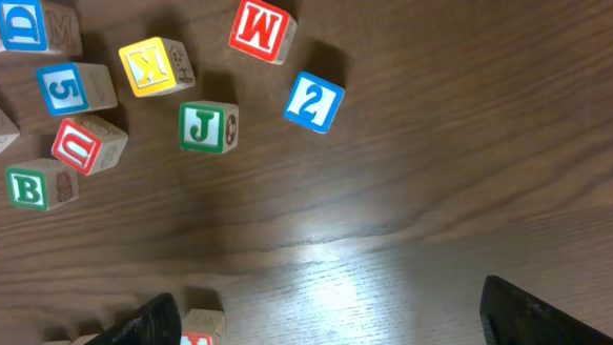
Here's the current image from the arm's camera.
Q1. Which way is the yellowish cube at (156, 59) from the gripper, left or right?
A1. Left!

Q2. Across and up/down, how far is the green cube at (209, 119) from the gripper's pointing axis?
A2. It's 7.1 cm left and 2.0 cm up.

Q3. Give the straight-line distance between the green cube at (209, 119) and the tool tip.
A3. roughly 16.2 cm

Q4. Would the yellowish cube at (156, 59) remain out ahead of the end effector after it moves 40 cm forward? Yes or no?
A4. No

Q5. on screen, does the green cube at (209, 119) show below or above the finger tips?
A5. The green cube at (209, 119) appears above the finger tips in the 2D image.

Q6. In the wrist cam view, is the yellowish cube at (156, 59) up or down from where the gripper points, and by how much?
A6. Target offset 5.6 cm up.

